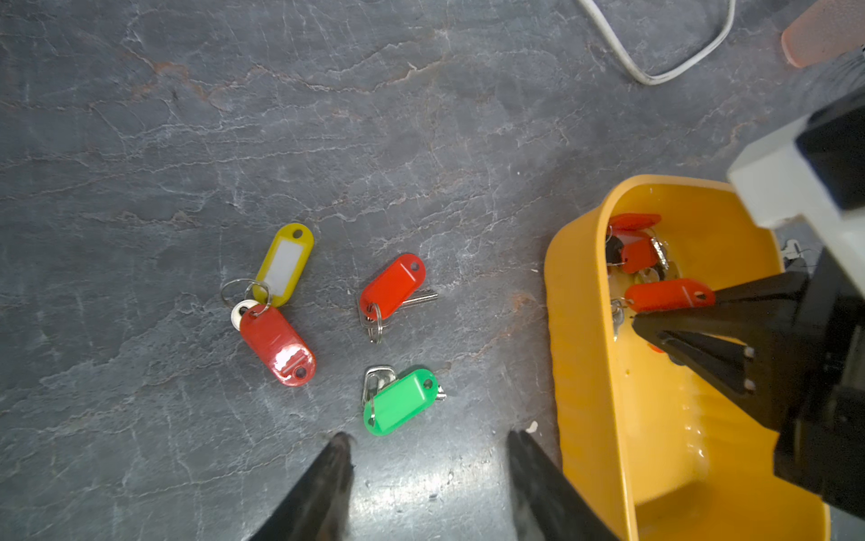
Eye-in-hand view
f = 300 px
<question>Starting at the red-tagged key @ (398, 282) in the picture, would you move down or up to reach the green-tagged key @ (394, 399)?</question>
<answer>Down</answer>
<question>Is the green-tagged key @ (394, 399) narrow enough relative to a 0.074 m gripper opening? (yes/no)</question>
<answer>Yes</answer>
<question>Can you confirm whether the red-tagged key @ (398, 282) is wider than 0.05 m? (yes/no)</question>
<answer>No</answer>
